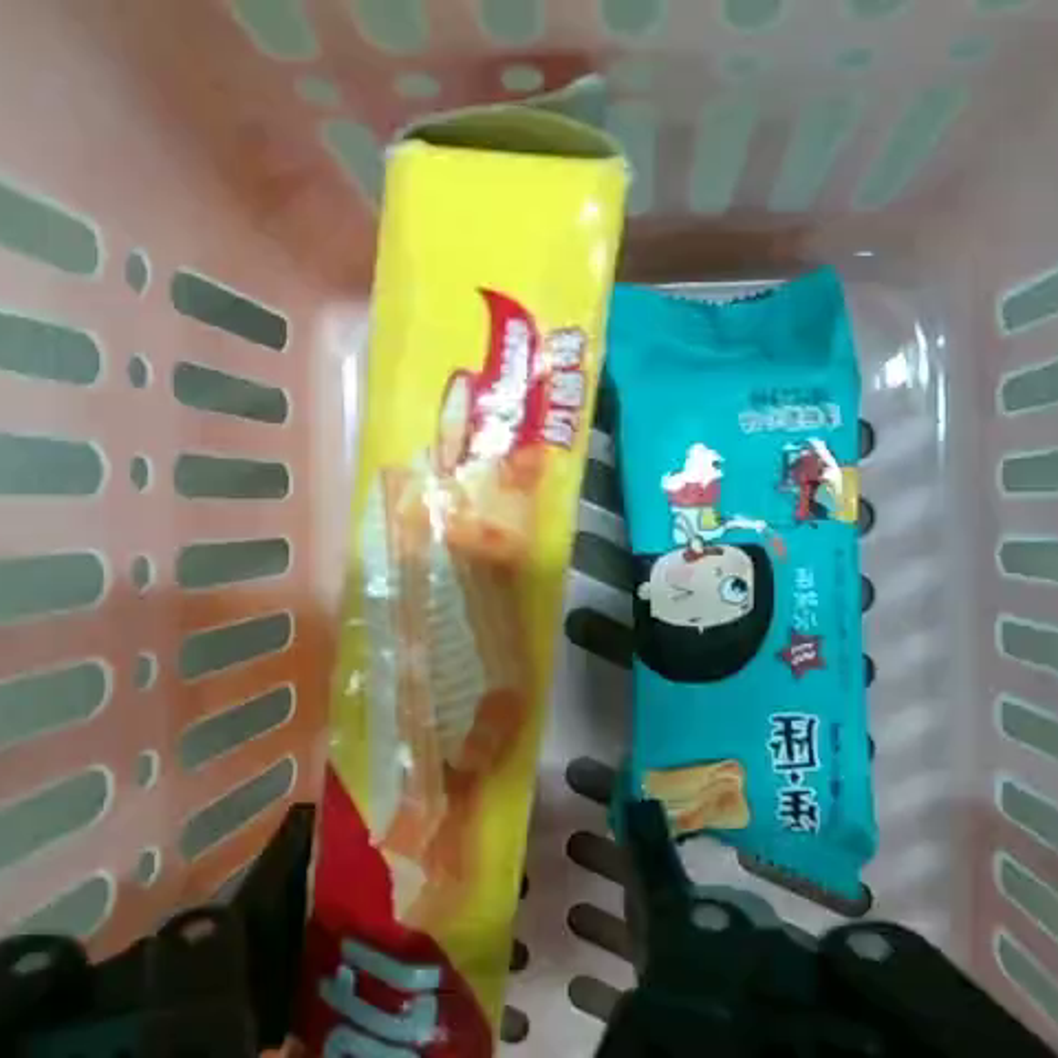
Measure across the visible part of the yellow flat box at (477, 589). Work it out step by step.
True size: about 2.9 cm
Opposite edges: (347, 574), (561, 600)
Size in pixels = sqrt((561 - 347)^2 + (600 - 574)^2) = 216 px
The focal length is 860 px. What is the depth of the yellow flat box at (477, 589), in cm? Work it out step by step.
Depth = focal length * true size / size in pixels = 860 * 2.9 / 216 = 11.5 cm
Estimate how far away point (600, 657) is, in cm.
20.7
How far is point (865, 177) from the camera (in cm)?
16.6
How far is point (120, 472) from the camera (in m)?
0.14
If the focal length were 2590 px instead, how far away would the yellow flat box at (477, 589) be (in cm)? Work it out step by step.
Depth = focal length * true size / size in pixels = 2590 * 2.9 / 216 = 34.8 cm
